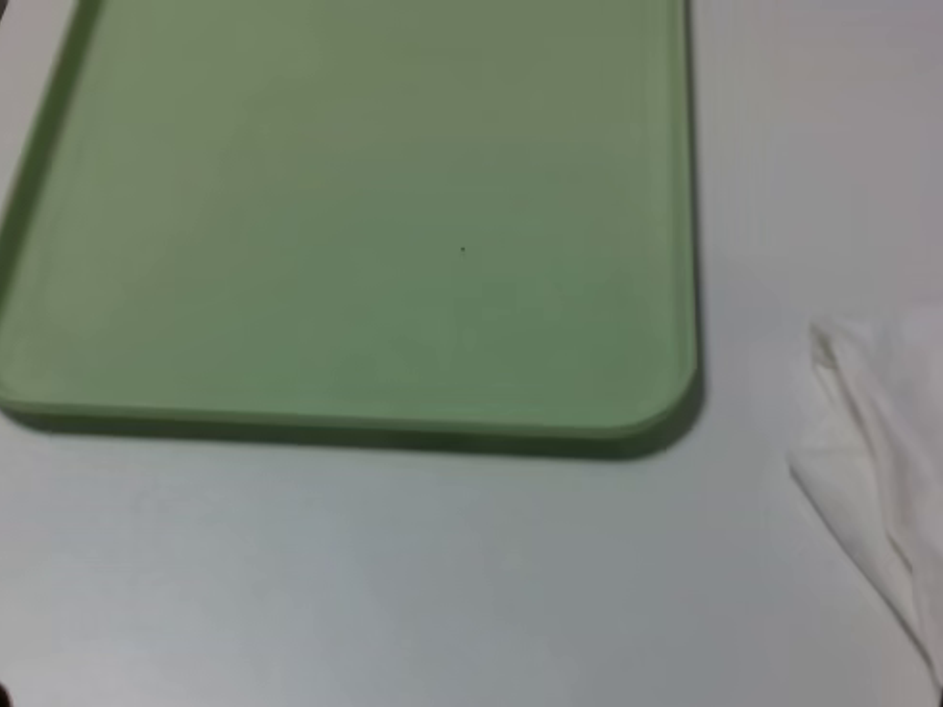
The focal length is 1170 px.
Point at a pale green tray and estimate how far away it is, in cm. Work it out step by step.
Position in the image: (346, 212)
Opposite edges: (0, 228), (696, 228)
Apparent span = 696 - 0 = 696 px
True span ~ 25.8 cm
Depth = focal length * true span / apparent span = 1170 * 25.8 / 696 = 43.4 cm
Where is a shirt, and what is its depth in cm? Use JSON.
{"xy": [940, 479], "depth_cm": 35.8}
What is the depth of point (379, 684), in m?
0.333
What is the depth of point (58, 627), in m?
0.351
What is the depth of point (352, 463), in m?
0.381
